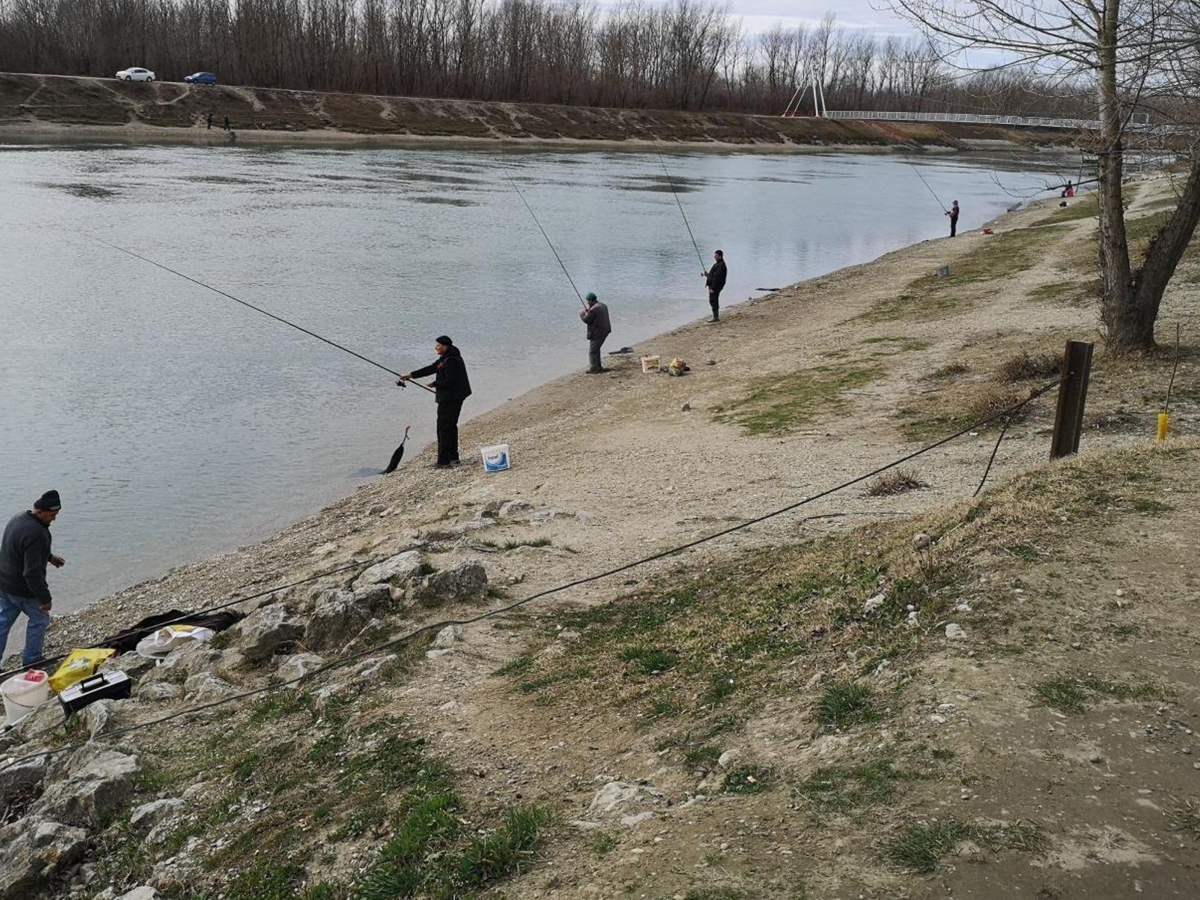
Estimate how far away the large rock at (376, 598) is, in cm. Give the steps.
Endpoints: (352, 596), (400, 596)
Actual span ≈ 35.3 cm
Span in the image = 400 - 352 = 48 px
Focal length ≈ 1080 px
Distance from the camera = focal length × actual span / span in the image = 1080 × 35.3 / 48 = 794.2 cm
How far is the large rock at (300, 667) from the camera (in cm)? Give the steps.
Endpoints: (276, 676), (319, 655)
Actual span ≈ 32.8 cm
Span in the image = √((319 - 276)² + (676 - 655)²) = 48 px
Distance from the camera = focal length × actual span / span in the image = 1080 × 32.8 / 48 = 738.0 cm
